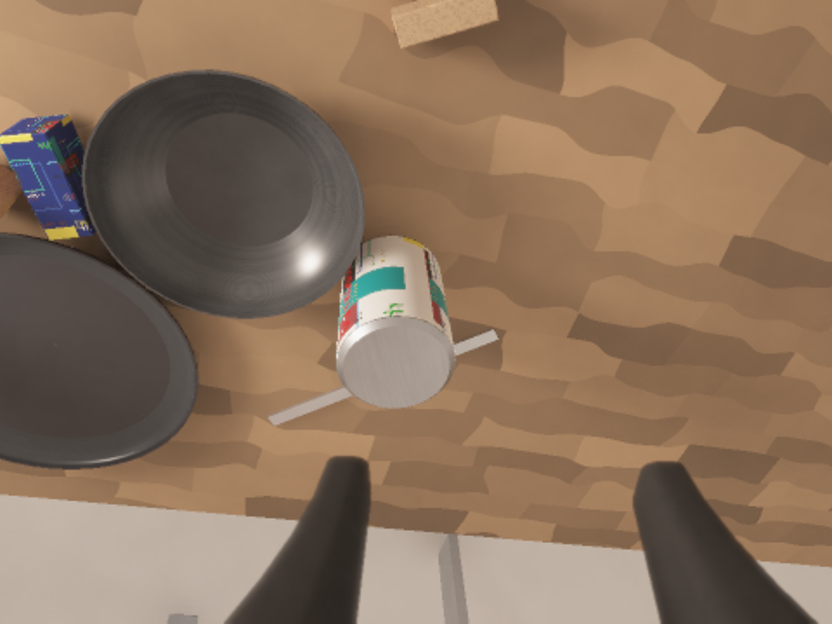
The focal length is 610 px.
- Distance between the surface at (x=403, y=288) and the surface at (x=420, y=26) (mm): 152
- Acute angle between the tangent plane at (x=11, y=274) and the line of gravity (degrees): 90
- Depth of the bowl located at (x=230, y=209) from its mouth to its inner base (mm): 40
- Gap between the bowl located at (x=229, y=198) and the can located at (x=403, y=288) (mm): 6
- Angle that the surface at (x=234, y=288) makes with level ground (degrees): 49
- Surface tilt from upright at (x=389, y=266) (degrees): 0
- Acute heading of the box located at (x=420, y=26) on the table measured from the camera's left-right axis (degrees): 16
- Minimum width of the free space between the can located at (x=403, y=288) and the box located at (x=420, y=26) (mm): 132
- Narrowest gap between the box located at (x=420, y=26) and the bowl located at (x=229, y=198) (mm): 60
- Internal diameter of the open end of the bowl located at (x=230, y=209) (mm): 162
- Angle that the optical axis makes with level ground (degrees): 55
